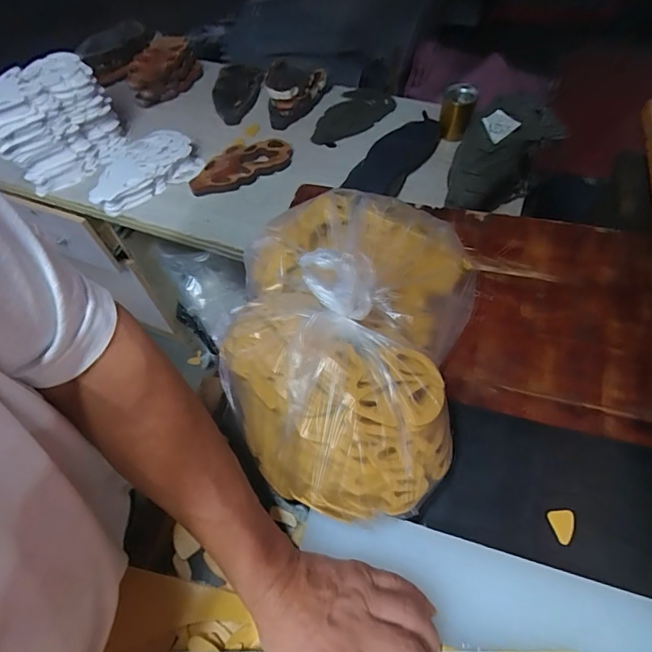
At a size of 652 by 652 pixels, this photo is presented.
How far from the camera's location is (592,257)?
592mm

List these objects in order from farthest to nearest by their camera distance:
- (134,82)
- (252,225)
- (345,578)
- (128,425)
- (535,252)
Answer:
(134,82), (252,225), (535,252), (345,578), (128,425)

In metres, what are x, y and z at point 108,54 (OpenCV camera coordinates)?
(-0.582, -0.725, 1.163)

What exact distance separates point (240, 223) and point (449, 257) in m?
0.478

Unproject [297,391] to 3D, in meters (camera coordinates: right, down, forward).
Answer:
(-0.027, 0.061, 0.415)

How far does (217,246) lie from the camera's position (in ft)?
2.809

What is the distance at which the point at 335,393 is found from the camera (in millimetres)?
417

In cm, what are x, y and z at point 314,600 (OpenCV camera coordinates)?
(-1.0, 22.1, 35.6)

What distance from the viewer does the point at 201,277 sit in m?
1.205

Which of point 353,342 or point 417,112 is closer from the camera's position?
point 353,342

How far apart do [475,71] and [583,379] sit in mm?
1733

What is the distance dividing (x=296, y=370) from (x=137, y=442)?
0.153 m

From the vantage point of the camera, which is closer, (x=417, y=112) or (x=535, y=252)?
(x=535, y=252)

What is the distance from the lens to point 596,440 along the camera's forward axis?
473 millimetres

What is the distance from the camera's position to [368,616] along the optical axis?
1.148 ft

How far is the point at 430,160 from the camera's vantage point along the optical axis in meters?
0.943

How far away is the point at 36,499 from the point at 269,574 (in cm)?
18.6

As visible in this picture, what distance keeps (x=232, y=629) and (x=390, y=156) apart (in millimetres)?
809

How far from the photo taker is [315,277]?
44.4 centimetres

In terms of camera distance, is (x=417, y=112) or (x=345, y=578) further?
(x=417, y=112)

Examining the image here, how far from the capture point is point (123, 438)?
314 mm

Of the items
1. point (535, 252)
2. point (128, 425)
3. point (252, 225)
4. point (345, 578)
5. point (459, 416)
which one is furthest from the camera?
point (252, 225)

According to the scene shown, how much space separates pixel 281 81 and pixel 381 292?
789 mm
